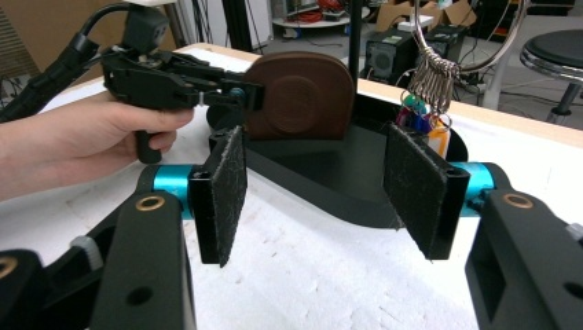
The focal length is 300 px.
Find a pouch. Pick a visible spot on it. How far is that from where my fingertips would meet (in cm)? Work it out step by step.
Where the fingertips would meet: at (315, 187), depth ≈ 11.2 cm
Pouch: at (296, 96), depth ≈ 27.7 cm
Ahead = object depth − fingertip depth = 27.7 − 11.2 = 16.5 cm
Right of the fingertips ≈ -0.4 cm
Down from the fingertips ≈ -7.2 cm
Distance = √(ahead² + right² + down²) = √(16.5² + (-0.4)² + (-7.2)²) = 18.0 cm
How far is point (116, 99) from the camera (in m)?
0.254
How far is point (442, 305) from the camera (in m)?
0.189
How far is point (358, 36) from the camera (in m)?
0.304
